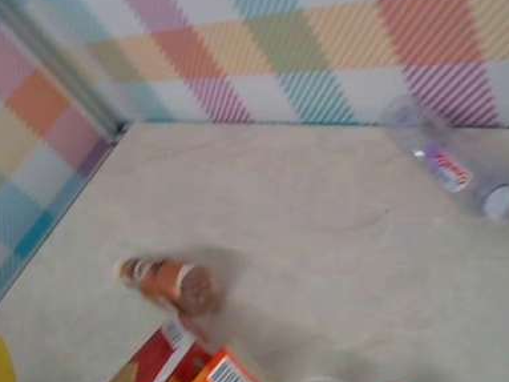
Which side edge of the image, left or right, would the white-labelled bottle at pixel column 464, row 167 reach first if pushed sideways along the shortest route out?

Right

From the camera's view, which side of the white-labelled bottle at pixel column 464, row 167, right or left, is farther from the gripper?

Right

